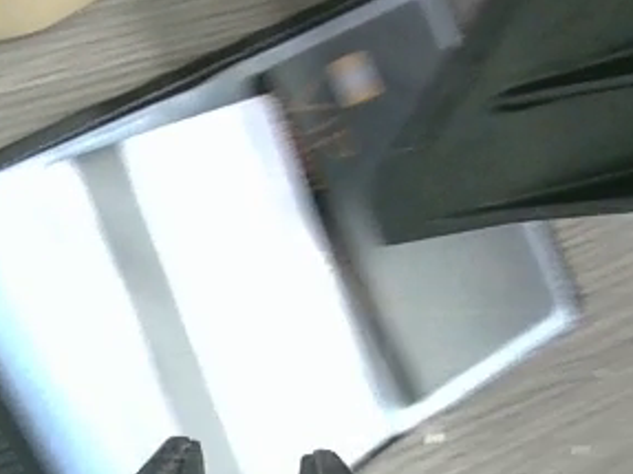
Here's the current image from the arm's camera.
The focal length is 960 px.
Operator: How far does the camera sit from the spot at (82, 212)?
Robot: 0.199 m
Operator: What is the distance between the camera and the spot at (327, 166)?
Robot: 0.224 m
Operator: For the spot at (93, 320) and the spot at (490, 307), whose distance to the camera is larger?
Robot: the spot at (490, 307)
